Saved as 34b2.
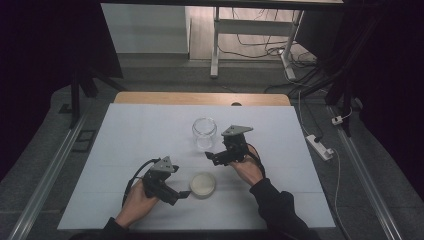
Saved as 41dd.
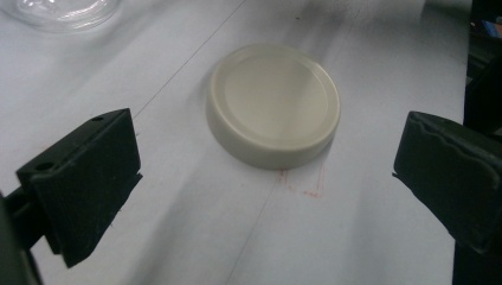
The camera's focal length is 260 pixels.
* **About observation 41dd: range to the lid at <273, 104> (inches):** 6.0
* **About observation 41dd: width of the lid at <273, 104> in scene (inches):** 3.1
